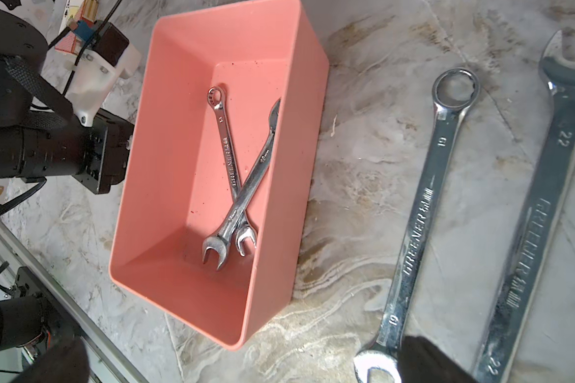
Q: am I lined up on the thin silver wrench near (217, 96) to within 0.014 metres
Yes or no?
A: no
